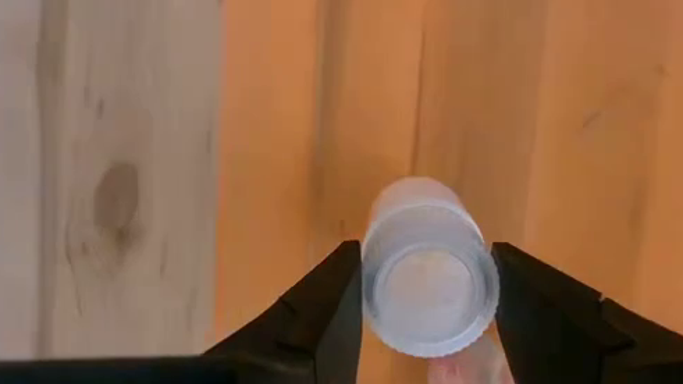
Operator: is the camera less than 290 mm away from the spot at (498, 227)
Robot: yep
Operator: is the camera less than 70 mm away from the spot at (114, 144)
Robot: nope
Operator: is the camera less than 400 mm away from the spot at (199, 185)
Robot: yep
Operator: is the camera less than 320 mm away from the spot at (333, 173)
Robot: yep
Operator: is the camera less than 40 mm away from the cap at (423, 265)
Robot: nope
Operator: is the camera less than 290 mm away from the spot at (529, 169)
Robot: yep
